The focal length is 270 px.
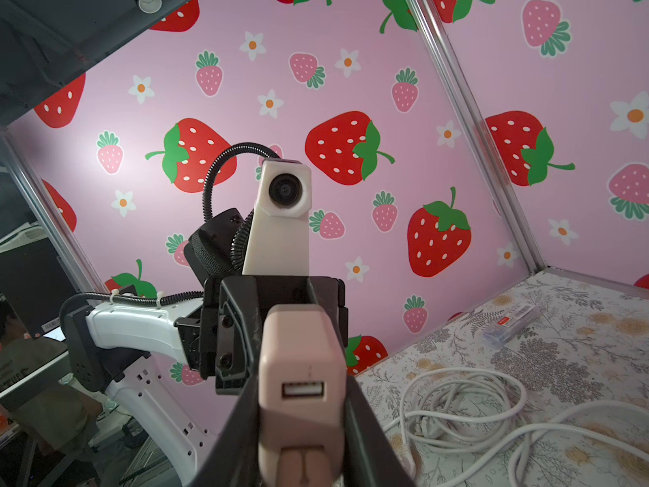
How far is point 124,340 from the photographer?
0.34 meters

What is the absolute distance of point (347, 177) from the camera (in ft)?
2.30

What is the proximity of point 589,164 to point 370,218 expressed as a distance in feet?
1.35

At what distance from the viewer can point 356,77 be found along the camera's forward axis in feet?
2.22

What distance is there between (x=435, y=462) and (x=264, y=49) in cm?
84.1

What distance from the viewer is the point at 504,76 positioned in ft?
1.91

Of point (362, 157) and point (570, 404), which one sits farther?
point (362, 157)

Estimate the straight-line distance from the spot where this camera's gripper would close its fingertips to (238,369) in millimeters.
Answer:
70

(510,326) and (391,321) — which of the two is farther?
(391,321)

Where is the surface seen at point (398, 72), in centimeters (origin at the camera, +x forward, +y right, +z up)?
(68.3, 18.1, 39.7)

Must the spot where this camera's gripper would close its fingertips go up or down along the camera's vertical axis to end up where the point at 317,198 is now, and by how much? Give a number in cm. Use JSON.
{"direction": "up", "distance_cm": 15.7}

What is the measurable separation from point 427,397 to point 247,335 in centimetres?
51.3

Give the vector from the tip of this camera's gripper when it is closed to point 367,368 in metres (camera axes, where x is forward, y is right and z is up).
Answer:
(0.670, 0.123, -0.270)

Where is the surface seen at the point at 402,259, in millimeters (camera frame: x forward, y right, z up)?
(741, 203, -39)

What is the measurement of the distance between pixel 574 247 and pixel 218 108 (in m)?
0.87

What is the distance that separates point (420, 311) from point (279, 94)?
0.64 meters

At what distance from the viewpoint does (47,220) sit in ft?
2.06

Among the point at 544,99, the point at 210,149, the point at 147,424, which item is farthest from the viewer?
the point at 210,149

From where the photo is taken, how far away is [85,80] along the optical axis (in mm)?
615

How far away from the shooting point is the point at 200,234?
250 millimetres

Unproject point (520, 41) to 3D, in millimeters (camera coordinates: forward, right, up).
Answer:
(524, 356, 348)

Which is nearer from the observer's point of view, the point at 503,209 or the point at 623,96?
the point at 623,96

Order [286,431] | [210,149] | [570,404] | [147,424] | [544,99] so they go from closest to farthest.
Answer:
[286,431], [147,424], [570,404], [544,99], [210,149]

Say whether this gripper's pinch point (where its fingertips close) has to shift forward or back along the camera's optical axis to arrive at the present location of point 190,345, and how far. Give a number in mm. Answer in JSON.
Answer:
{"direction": "forward", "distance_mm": 190}

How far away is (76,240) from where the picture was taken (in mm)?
659

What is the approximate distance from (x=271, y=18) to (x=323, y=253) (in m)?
0.55

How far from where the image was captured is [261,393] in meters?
0.08
